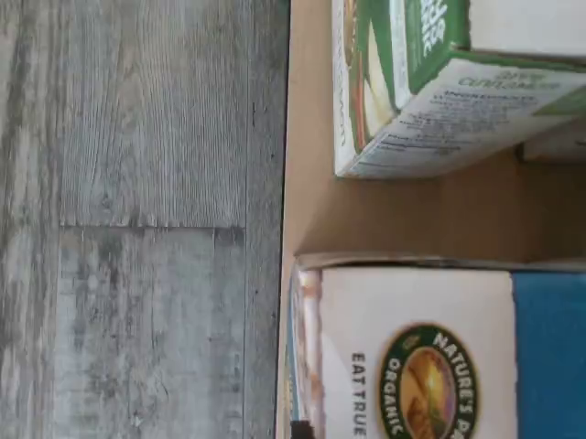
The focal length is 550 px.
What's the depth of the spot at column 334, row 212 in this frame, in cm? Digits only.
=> 32.4
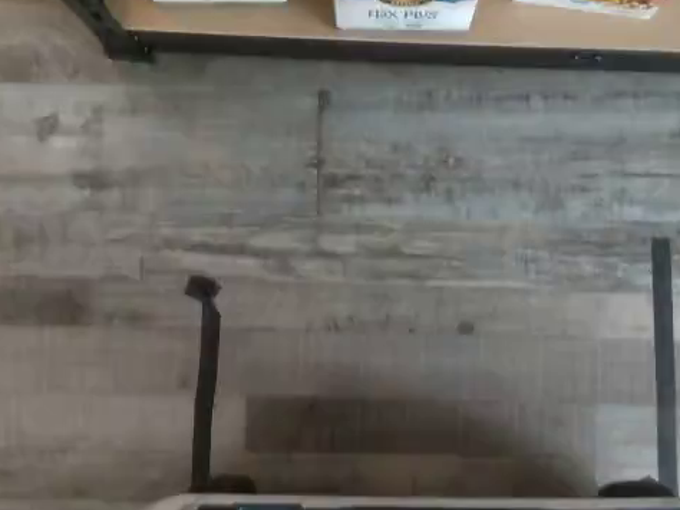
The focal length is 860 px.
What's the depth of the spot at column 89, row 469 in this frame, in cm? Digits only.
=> 88.1
